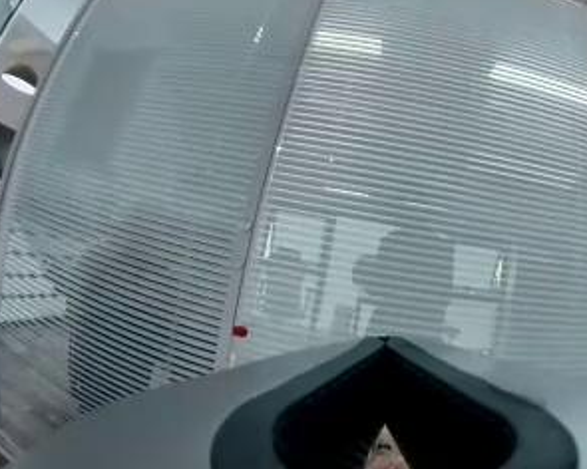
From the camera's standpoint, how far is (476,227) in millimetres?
659

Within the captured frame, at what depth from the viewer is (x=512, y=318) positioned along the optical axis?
0.611m

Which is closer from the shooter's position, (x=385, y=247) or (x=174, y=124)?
(x=385, y=247)

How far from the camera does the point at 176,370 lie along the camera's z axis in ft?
2.570

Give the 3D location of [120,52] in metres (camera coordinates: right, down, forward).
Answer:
(-0.664, -0.621, 0.964)

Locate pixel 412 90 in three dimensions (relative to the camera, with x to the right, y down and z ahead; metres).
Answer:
(0.322, -0.411, 0.738)

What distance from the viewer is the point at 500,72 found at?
0.678 m

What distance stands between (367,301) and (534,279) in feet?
1.445

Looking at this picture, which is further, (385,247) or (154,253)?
(154,253)

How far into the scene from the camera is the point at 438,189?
27.32 inches

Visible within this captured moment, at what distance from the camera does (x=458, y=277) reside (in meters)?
0.659

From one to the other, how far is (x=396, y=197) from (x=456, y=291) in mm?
281

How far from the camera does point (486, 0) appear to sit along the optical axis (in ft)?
2.322

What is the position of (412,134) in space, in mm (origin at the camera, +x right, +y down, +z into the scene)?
(310, -270, 725)

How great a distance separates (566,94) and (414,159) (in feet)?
1.900

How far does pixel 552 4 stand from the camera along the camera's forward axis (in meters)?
0.642

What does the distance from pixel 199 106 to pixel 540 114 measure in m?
1.022

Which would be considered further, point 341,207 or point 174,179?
point 174,179

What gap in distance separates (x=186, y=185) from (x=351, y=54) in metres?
0.607

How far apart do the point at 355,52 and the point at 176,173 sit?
2.056 feet

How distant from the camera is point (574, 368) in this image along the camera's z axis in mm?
547
